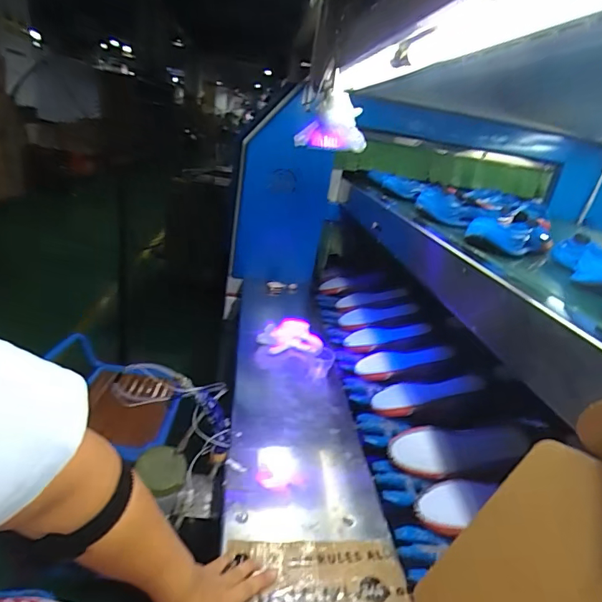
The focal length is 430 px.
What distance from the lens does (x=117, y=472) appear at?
1.141ft

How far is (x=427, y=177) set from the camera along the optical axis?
5.099 ft

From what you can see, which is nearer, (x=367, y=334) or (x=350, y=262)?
(x=367, y=334)

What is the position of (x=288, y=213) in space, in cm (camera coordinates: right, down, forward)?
(-4.4, -31.9, 156.4)

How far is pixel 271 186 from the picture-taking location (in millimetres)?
1479

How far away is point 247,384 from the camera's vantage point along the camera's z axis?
1.013 m

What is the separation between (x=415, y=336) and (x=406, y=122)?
0.654 m

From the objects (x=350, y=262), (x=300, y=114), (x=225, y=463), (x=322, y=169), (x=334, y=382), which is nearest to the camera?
(x=225, y=463)

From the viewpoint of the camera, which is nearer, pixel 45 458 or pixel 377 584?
pixel 45 458

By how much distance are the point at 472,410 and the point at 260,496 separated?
470 millimetres

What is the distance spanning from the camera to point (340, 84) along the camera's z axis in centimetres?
100.8

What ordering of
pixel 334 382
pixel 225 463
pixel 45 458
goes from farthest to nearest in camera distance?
1. pixel 334 382
2. pixel 225 463
3. pixel 45 458

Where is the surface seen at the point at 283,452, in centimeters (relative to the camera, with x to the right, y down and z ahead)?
(-3.0, 26.1, 74.1)

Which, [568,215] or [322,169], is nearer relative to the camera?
[322,169]

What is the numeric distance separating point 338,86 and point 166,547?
1.000m

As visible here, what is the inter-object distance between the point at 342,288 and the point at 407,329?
1.197ft

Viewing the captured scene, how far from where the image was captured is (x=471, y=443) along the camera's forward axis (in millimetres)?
809

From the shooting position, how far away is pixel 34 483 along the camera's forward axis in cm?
25.3

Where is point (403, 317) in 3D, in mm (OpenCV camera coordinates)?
(311, 50, 1303)

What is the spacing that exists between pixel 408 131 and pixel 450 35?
85.9 cm

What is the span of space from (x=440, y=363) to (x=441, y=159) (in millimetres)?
787

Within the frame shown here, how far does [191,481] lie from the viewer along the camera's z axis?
69.2 cm

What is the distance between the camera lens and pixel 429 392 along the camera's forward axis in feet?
3.152
